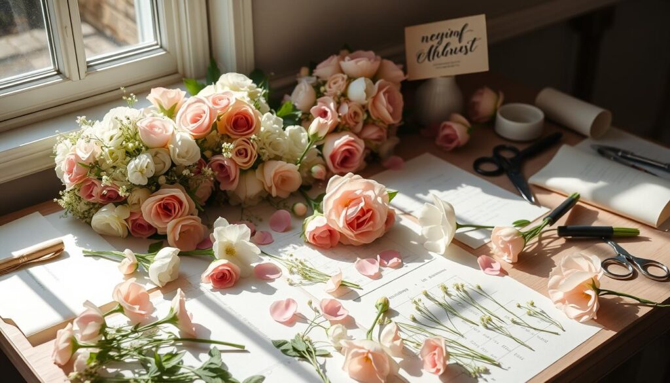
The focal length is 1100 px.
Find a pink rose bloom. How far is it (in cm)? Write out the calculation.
Location: (356, 209)
Endpoints: (335, 175), (375, 239)
Apparent size = √((375 - 335)² + (239 - 175)²) = 75 px
Real size ≈ 9.0 cm
Depth = focal length · real size / apparent size = 1100 · 9.0 / 75 = 132.0 cm
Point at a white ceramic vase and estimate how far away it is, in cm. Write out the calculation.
Location: (438, 100)
Endpoints: (418, 119), (455, 83)
Apparent size = √((455 - 418)² + (119 - 83)²) = 52 px
Real size ≈ 7.6 cm
Depth = focal length · real size / apparent size = 1100 · 7.6 / 52 = 160.8 cm
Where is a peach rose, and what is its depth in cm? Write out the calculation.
Location: (576, 285)
Endpoints: (576, 320), (578, 253)
Apparent size = √((578 - 576)² + (320 - 253)²) = 67 px
Real size ≈ 7.7 cm
Depth = focal length · real size / apparent size = 1100 · 7.7 / 67 = 126.4 cm
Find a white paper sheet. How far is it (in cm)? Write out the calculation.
Location: (458, 194)
Endpoints: (373, 175), (532, 220)
Apparent size = √((532 - 373)² + (220 - 175)²) = 165 px
Real size ≈ 21.8 cm
Depth = focal length · real size / apparent size = 1100 · 21.8 / 165 = 145.3 cm
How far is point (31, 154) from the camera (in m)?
1.377
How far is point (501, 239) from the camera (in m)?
1.326
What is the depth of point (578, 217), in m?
1.415
